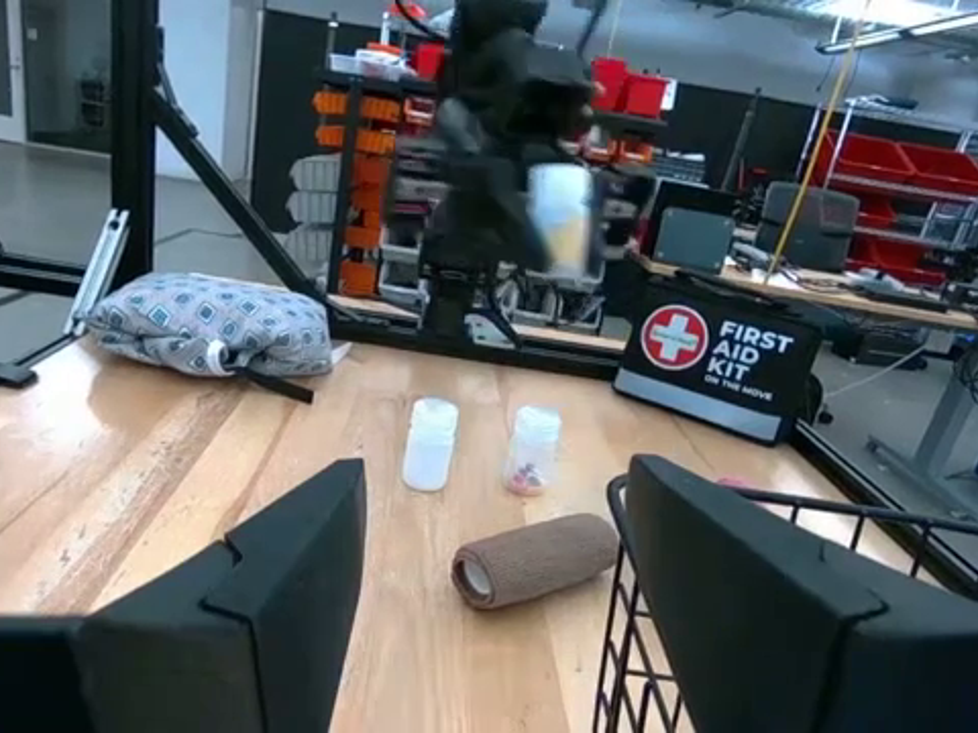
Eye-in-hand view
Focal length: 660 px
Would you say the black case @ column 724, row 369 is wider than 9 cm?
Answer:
yes
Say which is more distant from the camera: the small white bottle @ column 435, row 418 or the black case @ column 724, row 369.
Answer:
the black case
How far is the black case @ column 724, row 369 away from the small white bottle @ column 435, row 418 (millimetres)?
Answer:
about 349 mm
